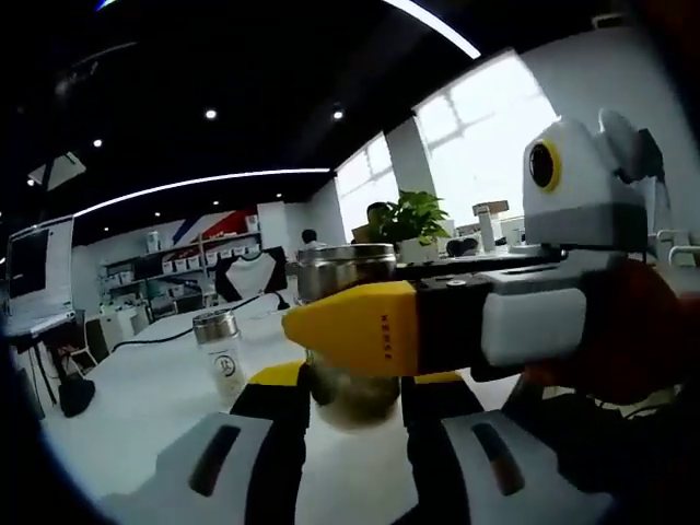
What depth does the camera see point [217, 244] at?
4.4 meters
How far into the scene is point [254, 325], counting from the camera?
0.5 meters
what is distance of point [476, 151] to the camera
2.1 meters
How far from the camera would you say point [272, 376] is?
0.1 meters
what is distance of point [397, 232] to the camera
1.0 meters
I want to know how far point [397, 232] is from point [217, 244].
4.7 meters
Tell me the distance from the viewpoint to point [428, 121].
2.5 meters
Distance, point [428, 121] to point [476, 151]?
0.8 meters
